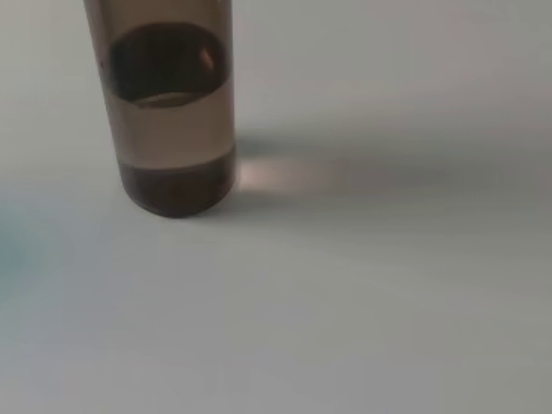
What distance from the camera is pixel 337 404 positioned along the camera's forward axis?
402 millimetres

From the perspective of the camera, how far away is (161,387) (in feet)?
1.330

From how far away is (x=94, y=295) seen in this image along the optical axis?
437 millimetres

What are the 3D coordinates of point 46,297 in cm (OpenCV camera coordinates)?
(-11.1, 4.4, 43.6)

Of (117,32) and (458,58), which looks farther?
(458,58)

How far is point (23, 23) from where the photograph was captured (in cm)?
56.6

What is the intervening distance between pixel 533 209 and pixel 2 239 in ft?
0.899

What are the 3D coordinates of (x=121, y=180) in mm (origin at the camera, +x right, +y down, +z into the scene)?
(-84, -14, 484)

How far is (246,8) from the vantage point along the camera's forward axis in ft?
1.893

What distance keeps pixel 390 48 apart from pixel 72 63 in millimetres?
195

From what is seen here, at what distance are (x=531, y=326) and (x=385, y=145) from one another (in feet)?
0.425

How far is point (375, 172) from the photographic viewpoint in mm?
489

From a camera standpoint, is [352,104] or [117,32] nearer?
[117,32]

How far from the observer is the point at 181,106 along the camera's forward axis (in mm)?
409

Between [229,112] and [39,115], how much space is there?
0.447 feet

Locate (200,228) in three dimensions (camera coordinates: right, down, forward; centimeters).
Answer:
(-3.9, 1.1, 46.4)

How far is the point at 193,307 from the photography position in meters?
0.433

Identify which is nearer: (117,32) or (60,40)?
(117,32)

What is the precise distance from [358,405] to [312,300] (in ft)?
0.190

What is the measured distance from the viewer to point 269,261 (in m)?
0.450

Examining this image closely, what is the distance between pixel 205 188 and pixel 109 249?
5.7 cm
